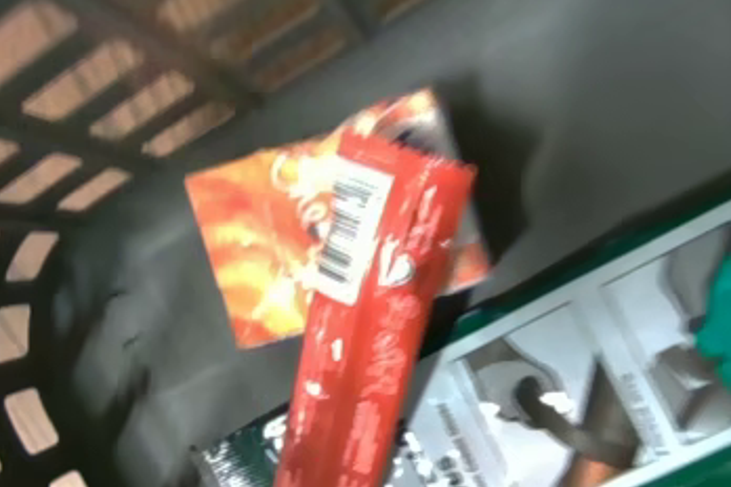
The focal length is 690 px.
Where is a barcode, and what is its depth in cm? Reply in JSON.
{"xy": [360, 194], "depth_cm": 16.3}
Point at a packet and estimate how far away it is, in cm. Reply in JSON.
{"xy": [402, 187], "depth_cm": 15.9}
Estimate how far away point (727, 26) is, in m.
0.183
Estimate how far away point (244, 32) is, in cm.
15.4
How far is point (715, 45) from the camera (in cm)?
18.4
